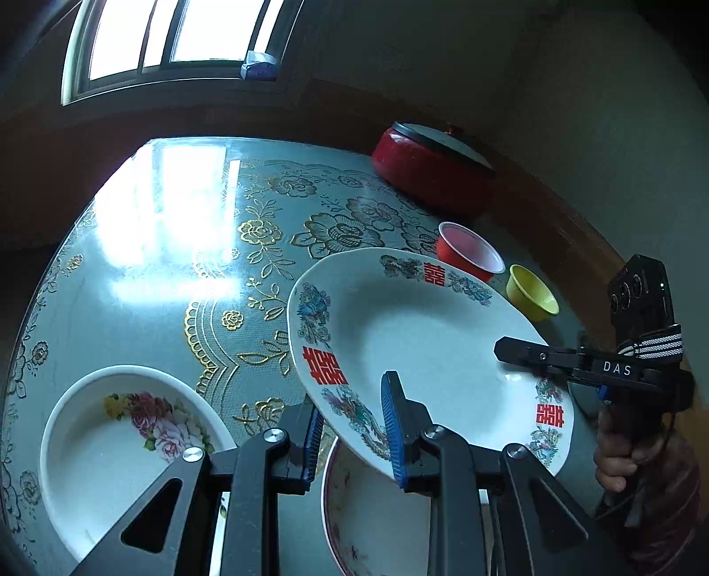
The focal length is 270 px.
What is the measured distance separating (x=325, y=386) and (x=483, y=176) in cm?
61.7

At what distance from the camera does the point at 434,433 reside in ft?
0.255

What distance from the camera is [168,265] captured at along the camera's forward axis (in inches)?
9.48

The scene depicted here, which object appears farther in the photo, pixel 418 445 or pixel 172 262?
pixel 172 262

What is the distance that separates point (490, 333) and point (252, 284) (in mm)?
227

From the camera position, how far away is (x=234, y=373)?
0.197m

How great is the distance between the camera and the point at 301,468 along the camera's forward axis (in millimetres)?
69

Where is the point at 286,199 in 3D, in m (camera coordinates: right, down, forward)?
(-0.106, -0.175, 0.399)

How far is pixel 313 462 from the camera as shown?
7.4 cm

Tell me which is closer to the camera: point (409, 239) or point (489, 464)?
point (489, 464)

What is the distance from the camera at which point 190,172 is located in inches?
14.98

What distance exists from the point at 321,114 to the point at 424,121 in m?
0.558

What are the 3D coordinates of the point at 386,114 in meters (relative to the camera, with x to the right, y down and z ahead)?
(0.165, -0.973, 1.101)

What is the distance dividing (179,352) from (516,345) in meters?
0.261

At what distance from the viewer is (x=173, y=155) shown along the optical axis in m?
0.416

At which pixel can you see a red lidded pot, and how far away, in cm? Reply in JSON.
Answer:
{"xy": [432, 171], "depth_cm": 51.3}

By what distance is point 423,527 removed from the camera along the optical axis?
0.491 ft

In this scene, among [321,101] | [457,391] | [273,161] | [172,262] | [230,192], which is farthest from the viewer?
[321,101]
